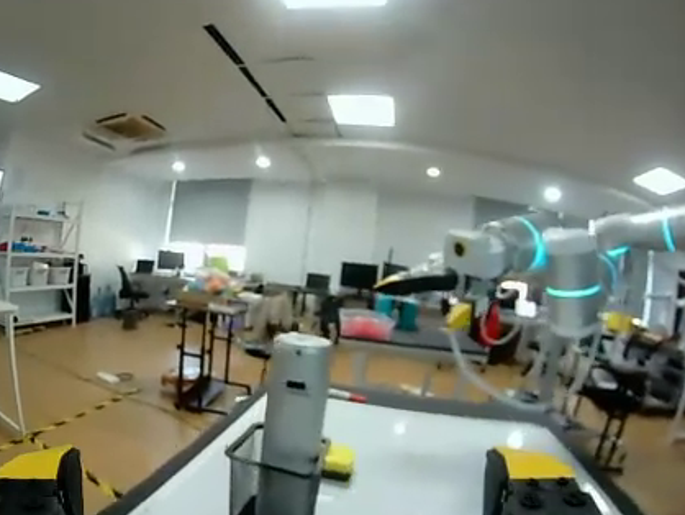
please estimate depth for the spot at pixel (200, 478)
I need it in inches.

around 12.5 in

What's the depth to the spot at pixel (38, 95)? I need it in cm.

around 218.6 cm

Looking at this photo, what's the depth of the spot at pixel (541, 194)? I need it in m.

around 4.644 m

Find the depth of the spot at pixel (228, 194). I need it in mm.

around 5335 mm

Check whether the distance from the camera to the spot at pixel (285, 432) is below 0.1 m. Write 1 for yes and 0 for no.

0

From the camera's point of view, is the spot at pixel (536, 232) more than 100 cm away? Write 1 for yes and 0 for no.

0

